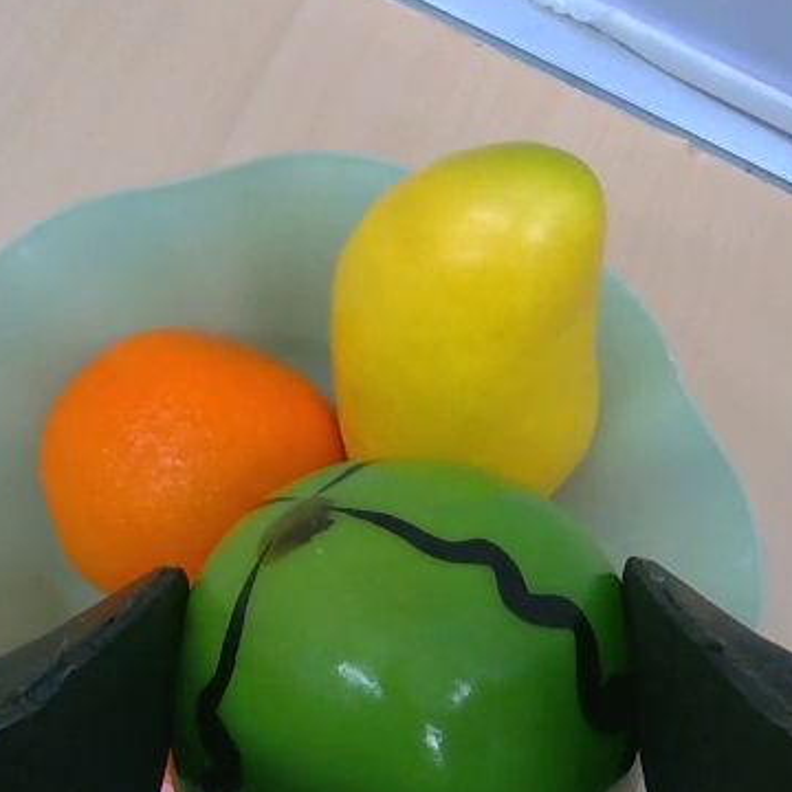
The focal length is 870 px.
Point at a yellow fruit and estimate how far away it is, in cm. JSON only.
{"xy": [465, 311], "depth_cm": 16.8}
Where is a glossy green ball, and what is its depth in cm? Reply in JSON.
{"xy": [405, 742], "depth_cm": 10.5}
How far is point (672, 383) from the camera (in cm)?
23.1
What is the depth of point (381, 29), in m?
0.312
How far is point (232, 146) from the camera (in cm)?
29.6
